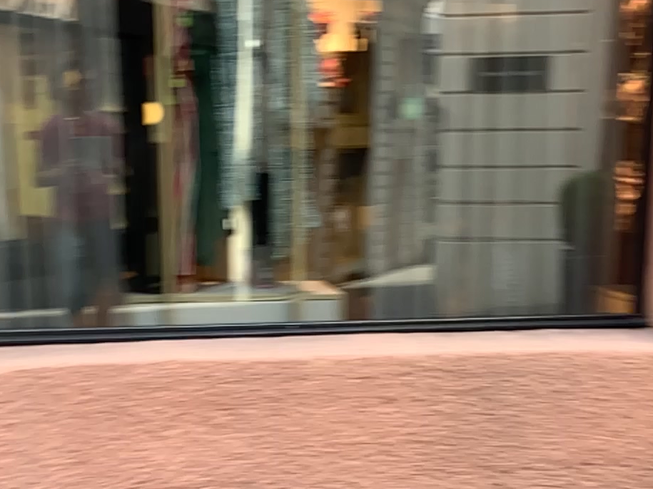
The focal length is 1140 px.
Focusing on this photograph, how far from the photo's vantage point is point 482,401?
10.8ft

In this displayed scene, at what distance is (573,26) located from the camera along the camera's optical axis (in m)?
3.75

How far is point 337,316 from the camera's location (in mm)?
3772

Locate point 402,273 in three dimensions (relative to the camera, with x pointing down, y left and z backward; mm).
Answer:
(93, -246, -3689)

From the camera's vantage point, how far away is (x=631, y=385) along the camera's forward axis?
3392 mm

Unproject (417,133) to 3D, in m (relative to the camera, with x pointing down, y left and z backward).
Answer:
(-0.35, -0.29, -3.66)

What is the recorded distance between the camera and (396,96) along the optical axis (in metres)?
3.63

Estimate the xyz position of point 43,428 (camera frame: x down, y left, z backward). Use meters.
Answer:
(0.49, 0.76, -3.05)

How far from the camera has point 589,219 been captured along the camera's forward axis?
3.81m

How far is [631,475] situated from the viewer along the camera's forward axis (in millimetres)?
3413

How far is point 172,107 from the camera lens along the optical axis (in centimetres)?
371

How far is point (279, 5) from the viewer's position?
3.78 m
